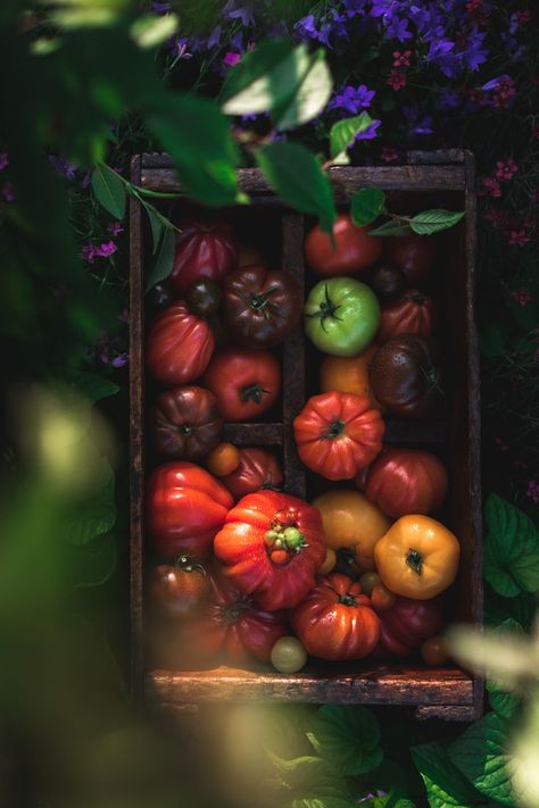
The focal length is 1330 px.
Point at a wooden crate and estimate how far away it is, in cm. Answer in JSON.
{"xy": [298, 482], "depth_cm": 129.0}
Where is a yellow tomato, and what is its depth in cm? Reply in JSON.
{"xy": [417, 557], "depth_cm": 124.0}
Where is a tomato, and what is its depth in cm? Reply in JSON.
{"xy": [268, 546], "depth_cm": 122.5}
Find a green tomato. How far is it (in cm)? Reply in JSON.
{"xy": [341, 316], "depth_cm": 126.5}
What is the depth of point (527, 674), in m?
1.289
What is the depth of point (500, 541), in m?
1.331
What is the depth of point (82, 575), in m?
1.227
